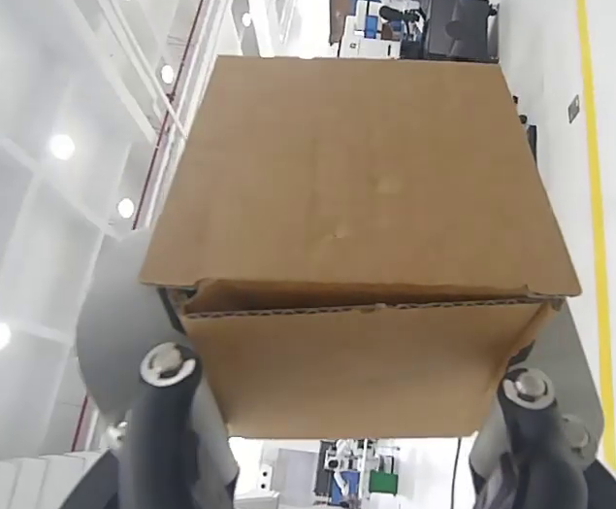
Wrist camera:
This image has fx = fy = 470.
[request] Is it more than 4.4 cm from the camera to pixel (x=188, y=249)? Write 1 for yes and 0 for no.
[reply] 1
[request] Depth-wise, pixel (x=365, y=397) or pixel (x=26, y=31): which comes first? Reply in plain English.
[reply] Depth-wise, of pixel (x=365, y=397) and pixel (x=26, y=31), the nearer is pixel (x=365, y=397).
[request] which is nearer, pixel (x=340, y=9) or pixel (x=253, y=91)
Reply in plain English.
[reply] Looking at pixel (x=340, y=9) and pixel (x=253, y=91), the camera sits closer to pixel (x=253, y=91).
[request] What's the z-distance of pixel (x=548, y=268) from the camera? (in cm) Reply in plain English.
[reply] As far as I can tell, pixel (x=548, y=268) is 8.8 cm from the camera.
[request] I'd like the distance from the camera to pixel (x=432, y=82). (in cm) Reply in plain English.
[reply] Measured from the camera, pixel (x=432, y=82) is 12.5 cm away.
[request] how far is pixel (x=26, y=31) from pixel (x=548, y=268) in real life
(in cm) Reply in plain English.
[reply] The vector from pixel (x=548, y=268) to pixel (x=26, y=31) has a length of 765.8 cm.
